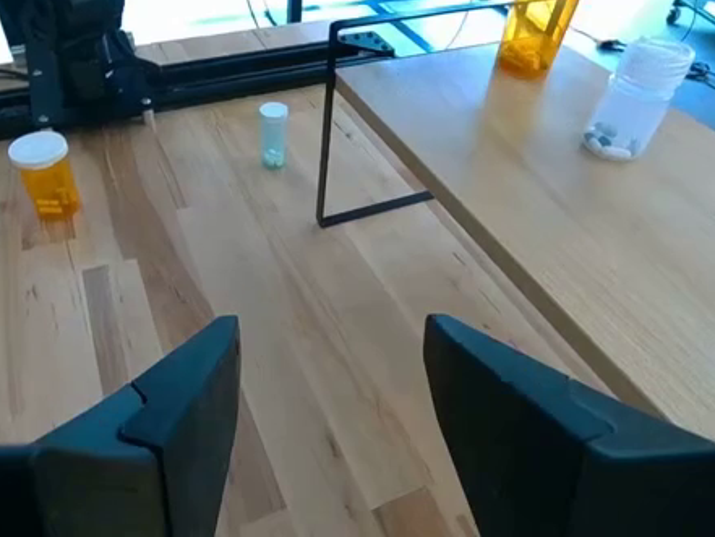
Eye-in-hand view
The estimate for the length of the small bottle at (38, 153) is 7.4 cm.
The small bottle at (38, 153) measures 3.9 cm across.
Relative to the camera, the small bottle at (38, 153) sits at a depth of 42.5 cm.
